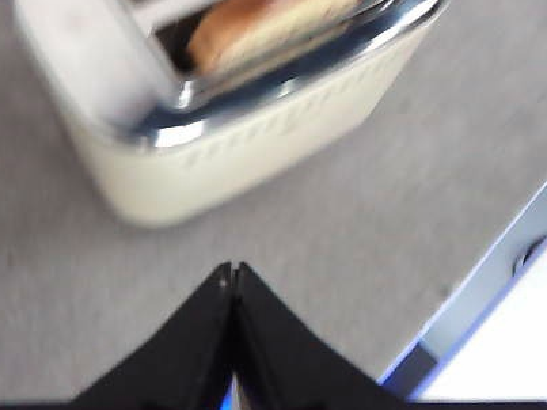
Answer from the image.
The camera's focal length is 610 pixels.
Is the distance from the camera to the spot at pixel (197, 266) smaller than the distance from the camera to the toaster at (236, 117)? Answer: No
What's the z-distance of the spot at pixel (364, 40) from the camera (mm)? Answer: 341
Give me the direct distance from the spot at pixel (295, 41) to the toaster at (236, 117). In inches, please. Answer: 2
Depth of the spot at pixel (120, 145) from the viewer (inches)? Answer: 12
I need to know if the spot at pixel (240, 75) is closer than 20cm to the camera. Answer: No
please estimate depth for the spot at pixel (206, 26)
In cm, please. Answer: 33
